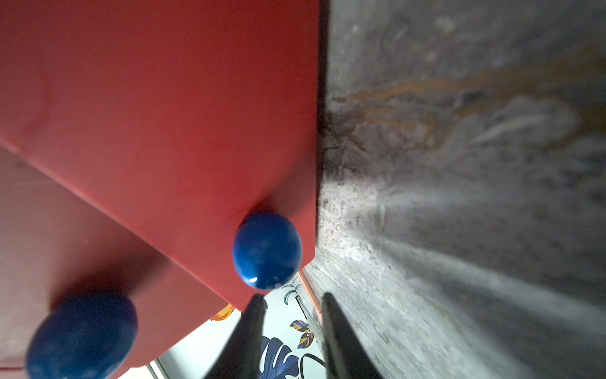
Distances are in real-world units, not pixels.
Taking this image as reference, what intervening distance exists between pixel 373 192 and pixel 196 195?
61 millimetres

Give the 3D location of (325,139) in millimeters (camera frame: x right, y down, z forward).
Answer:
(13, -18, 89)

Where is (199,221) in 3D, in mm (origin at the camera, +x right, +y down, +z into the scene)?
(-35, 12, 78)

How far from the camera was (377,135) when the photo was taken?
62 mm

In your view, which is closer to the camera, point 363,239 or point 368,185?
point 368,185

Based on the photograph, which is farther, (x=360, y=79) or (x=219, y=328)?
(x=219, y=328)

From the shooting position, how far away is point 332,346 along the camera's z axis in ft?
0.24

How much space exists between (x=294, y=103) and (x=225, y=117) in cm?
2.4

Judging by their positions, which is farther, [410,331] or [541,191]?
[410,331]

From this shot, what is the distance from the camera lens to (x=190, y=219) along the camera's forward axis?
76 mm

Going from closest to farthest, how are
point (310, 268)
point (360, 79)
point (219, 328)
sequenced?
1. point (360, 79)
2. point (310, 268)
3. point (219, 328)

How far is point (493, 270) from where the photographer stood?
4.9 cm

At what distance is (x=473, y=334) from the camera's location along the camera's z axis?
0.06 metres

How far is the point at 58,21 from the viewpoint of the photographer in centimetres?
4.0

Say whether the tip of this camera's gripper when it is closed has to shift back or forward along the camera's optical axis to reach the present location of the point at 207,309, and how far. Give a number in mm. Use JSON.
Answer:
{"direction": "forward", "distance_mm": 32}

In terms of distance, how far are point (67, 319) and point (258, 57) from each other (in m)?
0.10

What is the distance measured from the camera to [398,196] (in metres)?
0.07

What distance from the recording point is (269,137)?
0.07 metres

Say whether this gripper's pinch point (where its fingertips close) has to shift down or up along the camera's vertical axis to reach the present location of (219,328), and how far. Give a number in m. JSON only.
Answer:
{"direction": "down", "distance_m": 0.316}

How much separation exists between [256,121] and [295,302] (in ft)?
2.25

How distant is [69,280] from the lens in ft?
0.24

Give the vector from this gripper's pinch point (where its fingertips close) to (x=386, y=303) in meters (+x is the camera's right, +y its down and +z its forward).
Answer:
(0.047, 0.006, 0.013)

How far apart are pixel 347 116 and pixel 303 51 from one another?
0.02 metres

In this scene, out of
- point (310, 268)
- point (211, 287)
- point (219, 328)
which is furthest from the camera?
point (219, 328)

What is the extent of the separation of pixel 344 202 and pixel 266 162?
0.140 feet

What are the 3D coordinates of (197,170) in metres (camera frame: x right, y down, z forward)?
(-0.030, -0.004, 0.067)

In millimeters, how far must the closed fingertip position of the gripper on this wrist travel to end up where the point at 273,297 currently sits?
601
